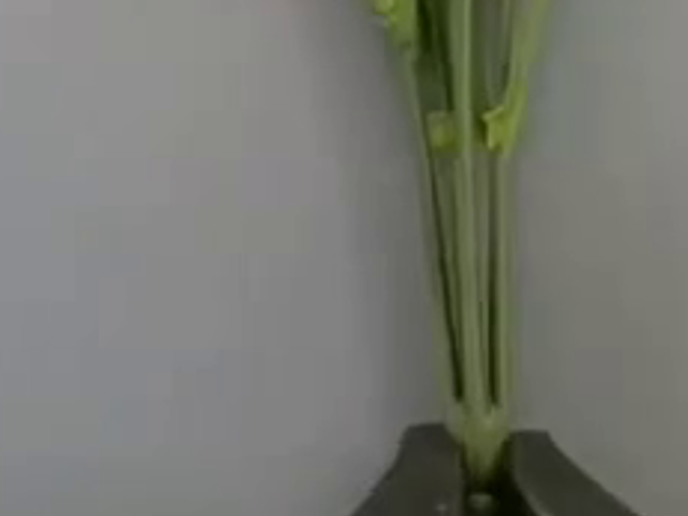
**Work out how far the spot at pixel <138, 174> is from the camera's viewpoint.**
10.5 cm

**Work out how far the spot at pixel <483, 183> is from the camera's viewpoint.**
10.1 cm

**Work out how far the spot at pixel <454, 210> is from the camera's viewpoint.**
10.0 cm

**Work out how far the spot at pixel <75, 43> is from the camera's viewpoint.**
11.1 cm

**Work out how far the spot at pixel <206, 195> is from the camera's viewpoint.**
10.4 cm

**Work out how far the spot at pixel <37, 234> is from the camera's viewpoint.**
10.5 cm

